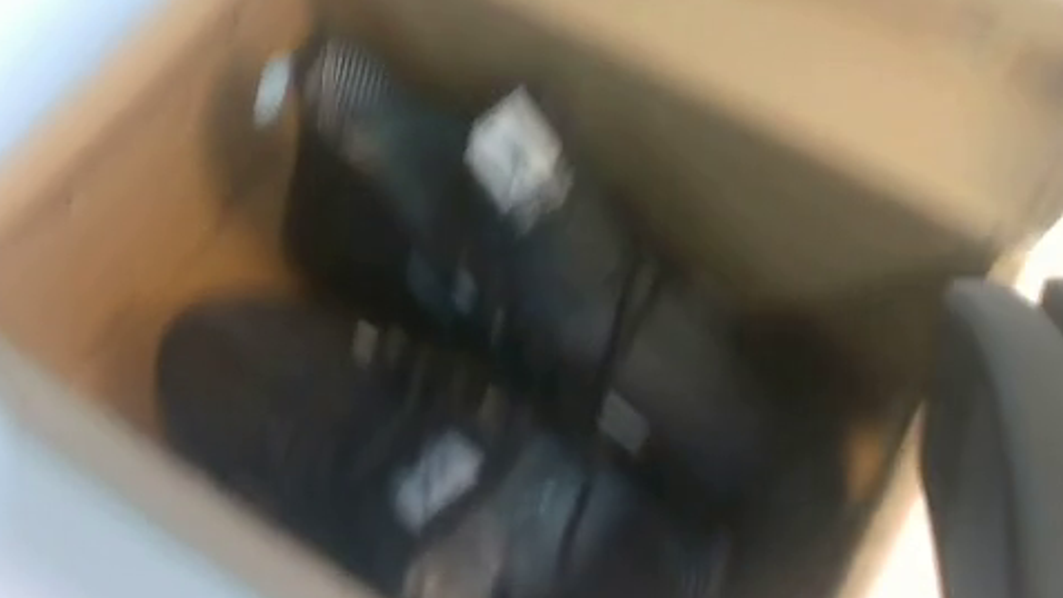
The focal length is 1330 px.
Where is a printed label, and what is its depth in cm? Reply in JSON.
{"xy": [445, 472], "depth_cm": 47.4}
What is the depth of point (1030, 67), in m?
0.648
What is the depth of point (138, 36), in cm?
53.7
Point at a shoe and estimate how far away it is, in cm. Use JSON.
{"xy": [356, 432], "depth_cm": 49.3}
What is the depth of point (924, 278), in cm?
48.3
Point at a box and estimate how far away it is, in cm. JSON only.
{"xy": [846, 105], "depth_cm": 58.1}
